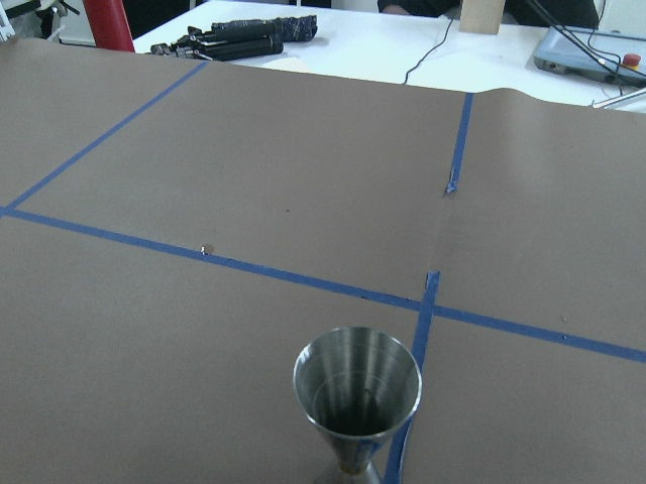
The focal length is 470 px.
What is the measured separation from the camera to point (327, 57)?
1.027 m

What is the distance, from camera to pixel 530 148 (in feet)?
1.734

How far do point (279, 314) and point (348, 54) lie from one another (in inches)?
32.91

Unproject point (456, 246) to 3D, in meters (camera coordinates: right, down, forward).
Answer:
(0.116, 0.002, 0.408)

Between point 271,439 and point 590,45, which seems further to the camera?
point 590,45

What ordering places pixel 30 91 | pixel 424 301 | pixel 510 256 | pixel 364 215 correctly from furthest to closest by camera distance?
pixel 30 91 → pixel 364 215 → pixel 510 256 → pixel 424 301

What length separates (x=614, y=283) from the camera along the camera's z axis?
0.371 metres

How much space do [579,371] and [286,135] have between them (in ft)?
1.289

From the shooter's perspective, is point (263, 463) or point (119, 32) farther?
point (119, 32)

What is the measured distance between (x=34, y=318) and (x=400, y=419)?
305 millimetres

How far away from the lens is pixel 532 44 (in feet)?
3.532

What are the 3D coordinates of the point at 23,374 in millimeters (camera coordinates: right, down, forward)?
(-202, 88, 315)

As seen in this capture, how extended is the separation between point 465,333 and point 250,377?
0.155m

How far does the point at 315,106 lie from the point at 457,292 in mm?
353

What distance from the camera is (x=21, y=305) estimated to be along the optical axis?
362 mm

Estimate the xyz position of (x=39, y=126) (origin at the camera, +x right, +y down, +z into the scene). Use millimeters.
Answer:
(-354, -148, 585)

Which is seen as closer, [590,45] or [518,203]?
[518,203]

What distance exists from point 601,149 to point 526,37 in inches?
28.38

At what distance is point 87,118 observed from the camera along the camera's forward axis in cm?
60.0

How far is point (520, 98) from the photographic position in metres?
0.620

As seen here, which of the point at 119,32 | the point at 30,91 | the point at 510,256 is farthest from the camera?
the point at 119,32

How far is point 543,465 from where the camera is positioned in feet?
0.874

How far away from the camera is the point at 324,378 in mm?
200
